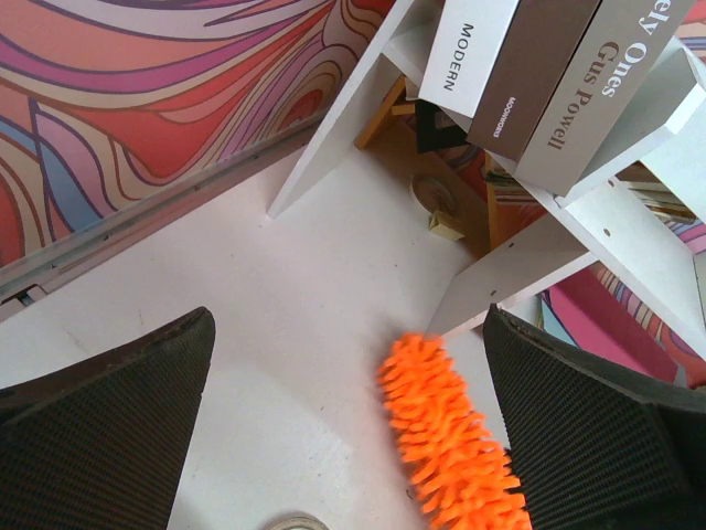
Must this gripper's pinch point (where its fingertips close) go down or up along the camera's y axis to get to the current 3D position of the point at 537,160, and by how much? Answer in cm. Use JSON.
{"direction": "up", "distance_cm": 9.3}

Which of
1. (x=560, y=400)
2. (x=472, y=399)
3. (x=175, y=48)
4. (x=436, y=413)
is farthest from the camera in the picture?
(x=472, y=399)

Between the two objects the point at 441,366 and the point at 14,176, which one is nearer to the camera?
the point at 14,176

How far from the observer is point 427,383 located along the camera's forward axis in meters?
0.448

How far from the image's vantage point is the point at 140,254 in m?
0.412

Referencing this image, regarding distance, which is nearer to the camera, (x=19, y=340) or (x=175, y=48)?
(x=19, y=340)

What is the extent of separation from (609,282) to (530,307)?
23.7cm

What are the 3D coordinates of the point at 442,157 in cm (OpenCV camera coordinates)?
(16.4, -19.6, 79.1)

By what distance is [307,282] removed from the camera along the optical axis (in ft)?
1.621

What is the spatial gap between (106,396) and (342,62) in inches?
24.46

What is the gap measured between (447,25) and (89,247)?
0.388 metres

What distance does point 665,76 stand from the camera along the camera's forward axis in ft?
1.140

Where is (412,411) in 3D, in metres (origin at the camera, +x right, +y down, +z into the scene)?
(0.059, 0.147, 0.435)

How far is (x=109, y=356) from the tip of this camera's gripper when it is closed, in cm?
7.4

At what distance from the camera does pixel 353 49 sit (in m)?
0.617

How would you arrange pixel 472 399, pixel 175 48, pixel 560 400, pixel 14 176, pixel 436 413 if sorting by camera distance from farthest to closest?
pixel 472 399 > pixel 436 413 > pixel 175 48 > pixel 14 176 > pixel 560 400

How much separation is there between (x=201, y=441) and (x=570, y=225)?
0.352 m

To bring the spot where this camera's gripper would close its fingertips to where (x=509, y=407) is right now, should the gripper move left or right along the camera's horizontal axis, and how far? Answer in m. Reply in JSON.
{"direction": "right", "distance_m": 0.046}

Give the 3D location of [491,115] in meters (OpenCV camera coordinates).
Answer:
(0.094, -0.102, 0.295)

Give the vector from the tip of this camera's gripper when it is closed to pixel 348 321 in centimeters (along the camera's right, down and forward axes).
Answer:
(-0.4, 4.7, 34.6)

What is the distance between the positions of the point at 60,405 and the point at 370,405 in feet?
1.340

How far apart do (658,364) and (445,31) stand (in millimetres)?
499

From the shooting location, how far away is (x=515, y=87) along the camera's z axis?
27.9 centimetres

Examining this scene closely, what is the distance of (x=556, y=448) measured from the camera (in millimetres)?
94

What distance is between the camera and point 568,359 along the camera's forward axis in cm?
9.4

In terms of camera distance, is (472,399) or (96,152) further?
(472,399)

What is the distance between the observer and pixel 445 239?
26.17 inches
